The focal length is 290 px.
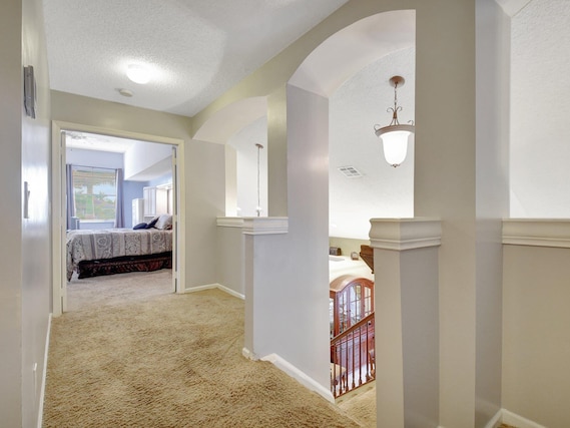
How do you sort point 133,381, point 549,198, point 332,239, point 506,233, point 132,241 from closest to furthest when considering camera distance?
point 506,233
point 133,381
point 549,198
point 132,241
point 332,239

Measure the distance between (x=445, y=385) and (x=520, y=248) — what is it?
76 cm

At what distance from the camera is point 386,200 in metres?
5.07

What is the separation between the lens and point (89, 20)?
6.89ft

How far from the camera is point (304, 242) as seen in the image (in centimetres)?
245

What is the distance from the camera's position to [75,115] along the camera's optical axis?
3259mm

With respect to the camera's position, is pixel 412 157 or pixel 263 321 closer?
pixel 263 321

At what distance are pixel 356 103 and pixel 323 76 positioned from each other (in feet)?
3.64

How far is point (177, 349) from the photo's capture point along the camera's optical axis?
2.23 meters

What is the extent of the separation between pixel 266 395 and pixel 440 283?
1.12m

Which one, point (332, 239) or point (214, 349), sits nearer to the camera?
point (214, 349)

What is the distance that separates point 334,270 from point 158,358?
488cm

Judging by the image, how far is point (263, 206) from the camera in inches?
271

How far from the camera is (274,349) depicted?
2.20 meters

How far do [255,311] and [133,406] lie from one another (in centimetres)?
85

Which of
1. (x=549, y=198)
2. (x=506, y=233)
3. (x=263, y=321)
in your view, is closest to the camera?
(x=506, y=233)

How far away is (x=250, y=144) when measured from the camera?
5095mm

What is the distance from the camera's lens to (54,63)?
264 centimetres

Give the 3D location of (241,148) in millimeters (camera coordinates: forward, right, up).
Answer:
(5259, -761, 1165)

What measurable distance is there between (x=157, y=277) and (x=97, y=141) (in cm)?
421

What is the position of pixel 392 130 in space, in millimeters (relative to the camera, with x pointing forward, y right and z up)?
(2501, 936, 723)

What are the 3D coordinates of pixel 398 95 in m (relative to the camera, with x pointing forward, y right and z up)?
(3.14, 1.24, 1.29)
